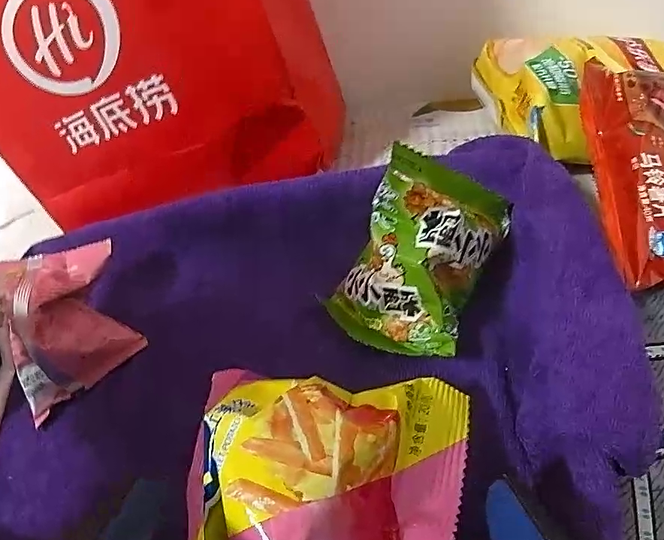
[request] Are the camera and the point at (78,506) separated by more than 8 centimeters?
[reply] Yes.
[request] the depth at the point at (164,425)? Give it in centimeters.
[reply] ~18.5 centimeters.
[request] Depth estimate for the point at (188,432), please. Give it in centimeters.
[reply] ~17.9 centimeters.
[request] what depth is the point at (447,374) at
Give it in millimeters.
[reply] ~164 millimeters.
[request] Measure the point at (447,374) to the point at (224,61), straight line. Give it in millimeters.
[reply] ~190 millimeters.
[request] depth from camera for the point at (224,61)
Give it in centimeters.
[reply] ~22.5 centimeters.
